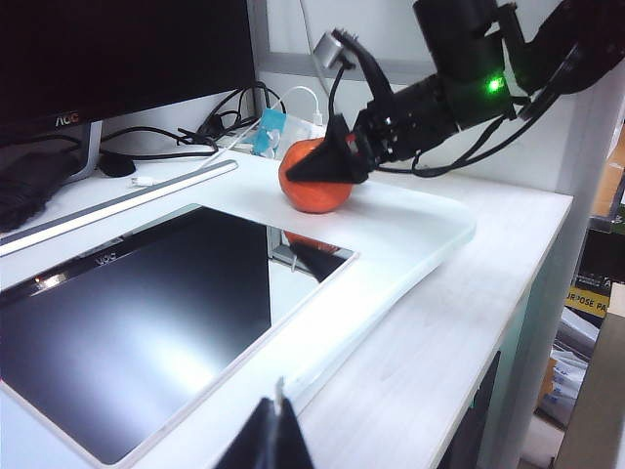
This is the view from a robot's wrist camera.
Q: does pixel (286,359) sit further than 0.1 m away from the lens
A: yep
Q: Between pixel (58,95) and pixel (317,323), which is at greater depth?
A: pixel (58,95)
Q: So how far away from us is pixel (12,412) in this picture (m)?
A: approx. 0.234 m
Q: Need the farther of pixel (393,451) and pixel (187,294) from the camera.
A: pixel (187,294)
